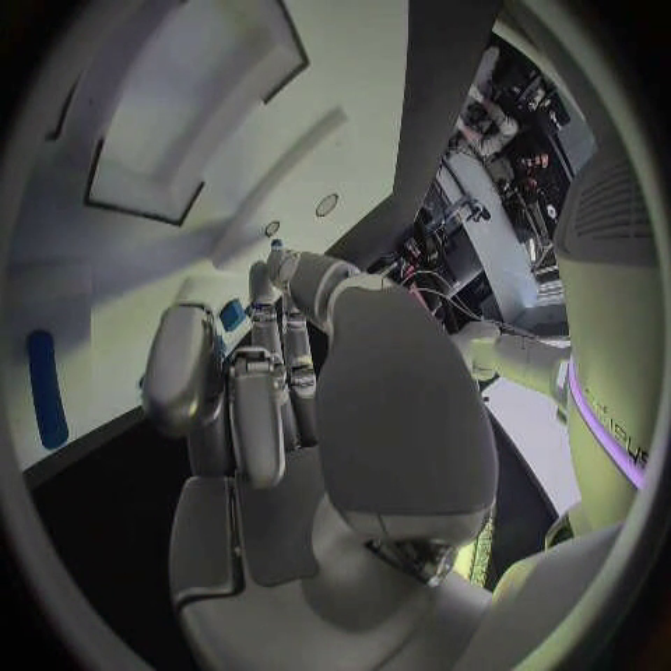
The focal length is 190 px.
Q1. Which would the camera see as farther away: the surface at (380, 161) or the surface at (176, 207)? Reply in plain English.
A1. Of the surface at (380, 161) and the surface at (176, 207), the more remote from the camera is the surface at (380, 161).

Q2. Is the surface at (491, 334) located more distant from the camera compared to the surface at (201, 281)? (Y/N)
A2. Y

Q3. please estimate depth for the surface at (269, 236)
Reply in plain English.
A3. The depth of the surface at (269, 236) is 5.0 inches.

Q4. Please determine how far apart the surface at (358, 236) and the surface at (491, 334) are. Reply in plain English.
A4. distance from the surface at (358, 236) to the surface at (491, 334) is roughly 15.0 inches

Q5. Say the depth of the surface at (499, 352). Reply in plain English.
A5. From the lens, the surface at (499, 352) is about 13.9 inches away.

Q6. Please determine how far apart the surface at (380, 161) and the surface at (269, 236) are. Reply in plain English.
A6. The surface at (380, 161) and the surface at (269, 236) sit about 4.4 inches from each other.

